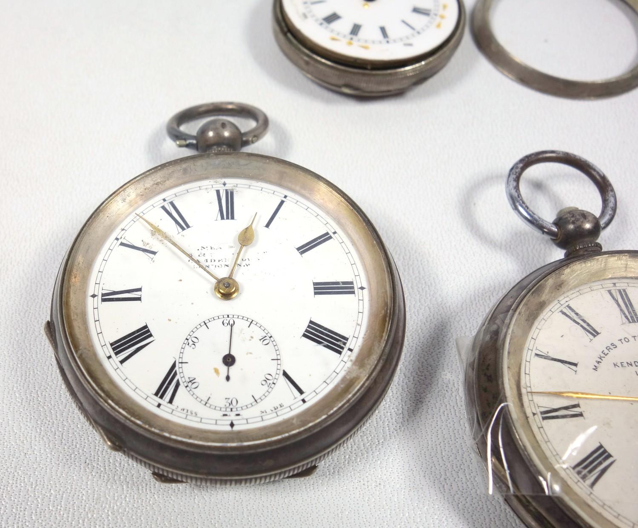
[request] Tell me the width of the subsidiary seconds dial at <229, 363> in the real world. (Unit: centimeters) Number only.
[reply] 1.5
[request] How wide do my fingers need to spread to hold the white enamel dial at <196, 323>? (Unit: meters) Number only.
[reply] 0.044
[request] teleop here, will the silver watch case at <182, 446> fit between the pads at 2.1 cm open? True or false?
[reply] False.
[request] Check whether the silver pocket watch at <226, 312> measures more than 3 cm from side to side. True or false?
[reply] True.
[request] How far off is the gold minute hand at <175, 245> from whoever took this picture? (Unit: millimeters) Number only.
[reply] 158
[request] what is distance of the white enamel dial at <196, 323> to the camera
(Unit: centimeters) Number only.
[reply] 15.1
